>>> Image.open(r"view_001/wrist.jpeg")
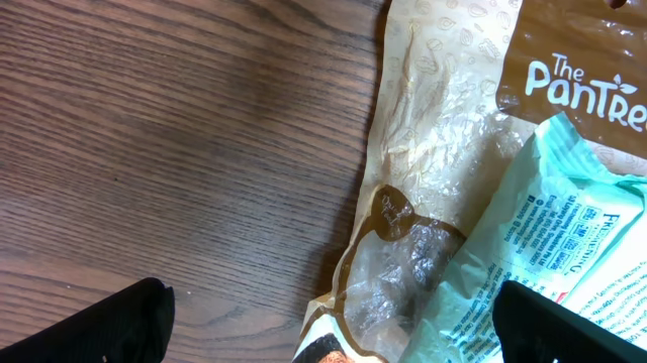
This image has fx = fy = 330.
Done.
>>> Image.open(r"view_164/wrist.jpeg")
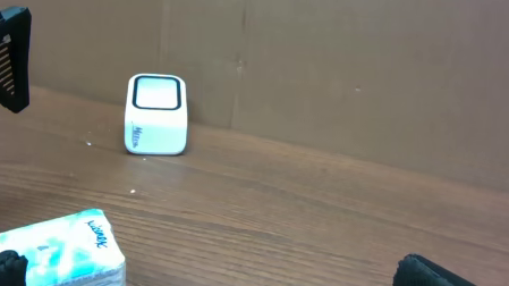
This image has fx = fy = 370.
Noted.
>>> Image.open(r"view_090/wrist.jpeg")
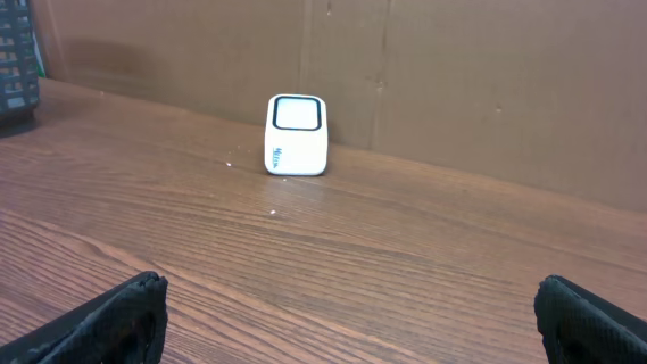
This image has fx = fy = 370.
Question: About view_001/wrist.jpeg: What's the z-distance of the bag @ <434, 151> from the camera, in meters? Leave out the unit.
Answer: 0.120

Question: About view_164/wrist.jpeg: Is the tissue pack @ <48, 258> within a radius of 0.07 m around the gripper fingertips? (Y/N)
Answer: N.

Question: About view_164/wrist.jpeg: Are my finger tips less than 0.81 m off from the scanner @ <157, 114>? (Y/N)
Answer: Y.

